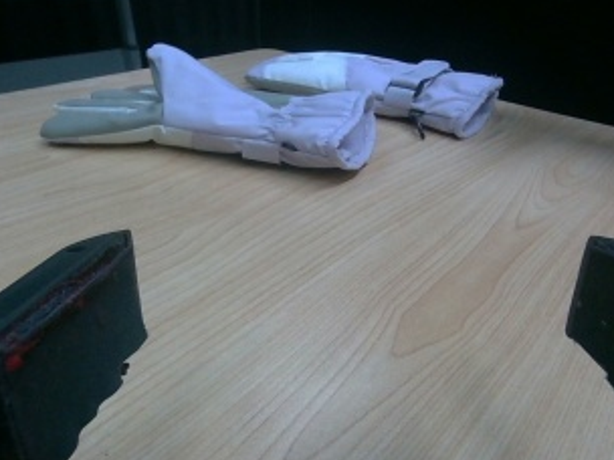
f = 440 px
Prompt: Can you tell how far pixel (186, 283) is from the camera (metres)? Just the number.
Response: 0.203

Prompt: Estimate the distance that separates pixel (112, 49) and pixel (110, 380). Give it in metres. Just the number.
Response: 1.842

Prompt: How much distance separates the camera from pixel (61, 406) (metres)? Just the number.
Response: 0.065

Prompt: What's the depth of pixel (110, 380) in this frame (metres)? Just the number.
Response: 0.078

Prompt: Compute the depth of pixel (350, 271) in camera coordinates. Give it in metres. Just the number.
Response: 0.214

Prompt: Pixel (237, 450) is how far from the camera (metres)? Just the number.
Response: 0.135

